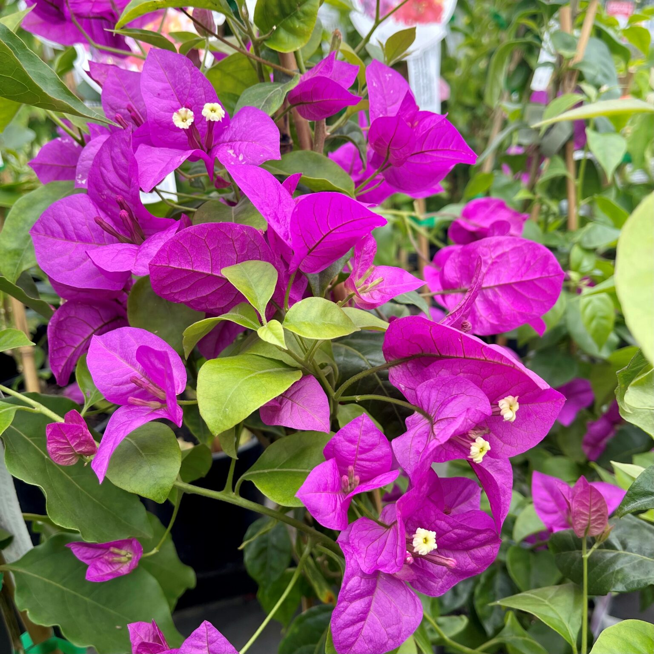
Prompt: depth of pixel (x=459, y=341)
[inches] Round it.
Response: Pixel (x=459, y=341) sits about 15 inches away.

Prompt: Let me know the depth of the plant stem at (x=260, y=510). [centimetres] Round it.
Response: Estimated at 44 centimetres.

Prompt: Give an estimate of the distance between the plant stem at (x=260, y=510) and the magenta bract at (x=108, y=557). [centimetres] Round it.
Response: They're about 10 centimetres apart.

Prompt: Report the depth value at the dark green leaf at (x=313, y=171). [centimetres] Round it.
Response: About 46 centimetres.

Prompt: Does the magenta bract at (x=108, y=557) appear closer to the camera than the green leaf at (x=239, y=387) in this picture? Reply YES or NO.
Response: NO

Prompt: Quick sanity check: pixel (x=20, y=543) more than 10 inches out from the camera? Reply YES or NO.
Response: YES

